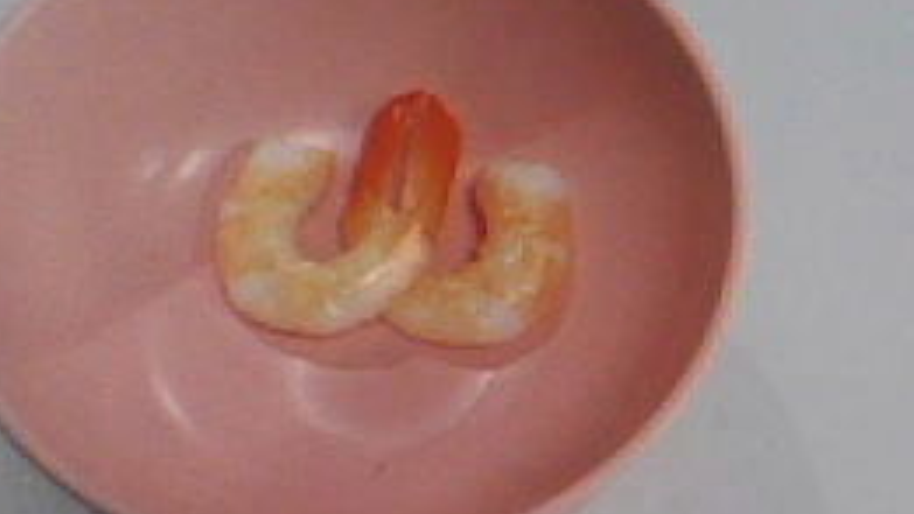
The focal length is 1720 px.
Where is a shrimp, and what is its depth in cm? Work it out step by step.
Position in the image: (492, 298)
Endpoints: (446, 343), (558, 175)
Apparent span = sqrt((558 - 446)**2 + (343 - 175)**2) = 202 px
Actual span ~ 4.0 cm
Depth = focal length * actual span / apparent span = 1720 * 4.0 / 202 = 34.1 cm
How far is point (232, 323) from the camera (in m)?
0.33
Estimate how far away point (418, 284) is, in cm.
33.1
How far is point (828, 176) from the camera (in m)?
0.36
